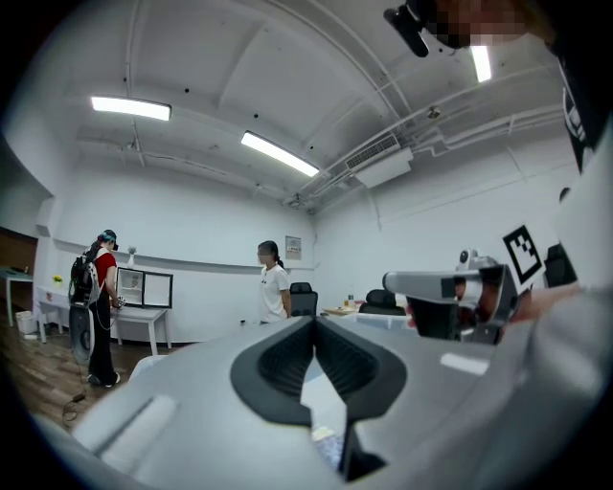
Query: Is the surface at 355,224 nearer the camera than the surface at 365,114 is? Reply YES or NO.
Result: NO
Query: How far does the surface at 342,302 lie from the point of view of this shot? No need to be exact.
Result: 2.9 m
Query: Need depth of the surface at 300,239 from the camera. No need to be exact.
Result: 3.5 m
